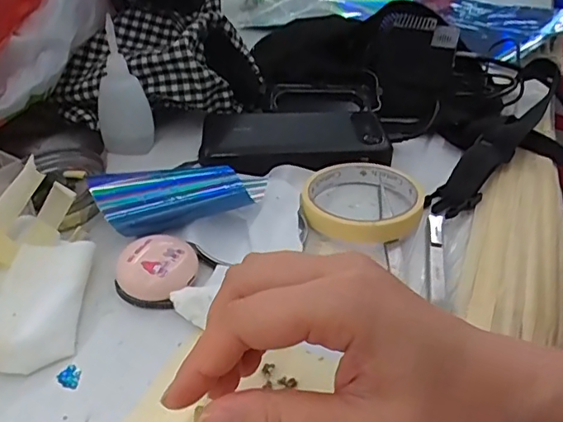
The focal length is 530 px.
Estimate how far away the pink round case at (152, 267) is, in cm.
32.8
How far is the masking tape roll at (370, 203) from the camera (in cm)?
39.2
